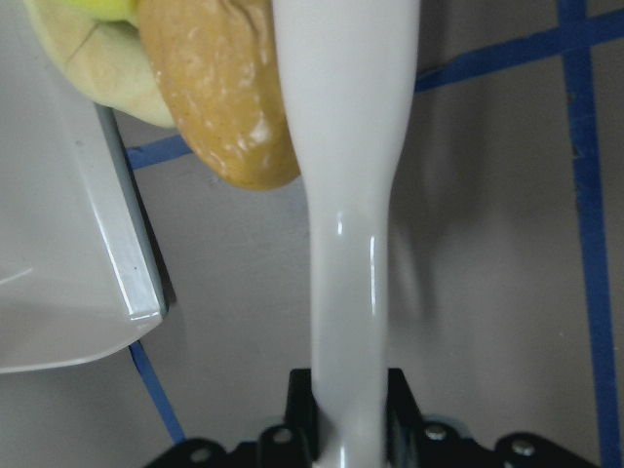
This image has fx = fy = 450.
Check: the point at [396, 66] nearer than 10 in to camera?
yes
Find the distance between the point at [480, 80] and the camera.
Around 17.5 cm.
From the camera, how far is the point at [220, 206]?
Roughly 21.4 cm from the viewpoint.
